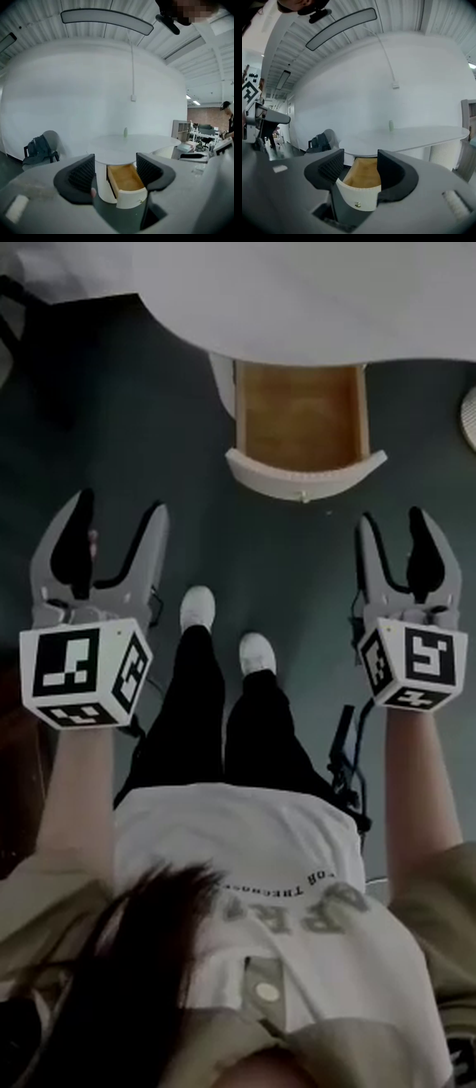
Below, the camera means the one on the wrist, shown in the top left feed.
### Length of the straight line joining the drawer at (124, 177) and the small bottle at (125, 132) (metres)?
~0.55 m

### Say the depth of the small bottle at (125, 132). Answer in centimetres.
It's 92 cm away.

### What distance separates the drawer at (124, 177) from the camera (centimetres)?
It's about 44 cm away.

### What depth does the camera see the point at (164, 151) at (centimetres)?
The depth is 72 cm.

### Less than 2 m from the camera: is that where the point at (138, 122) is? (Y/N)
Y

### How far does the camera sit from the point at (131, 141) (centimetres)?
Its depth is about 74 cm.

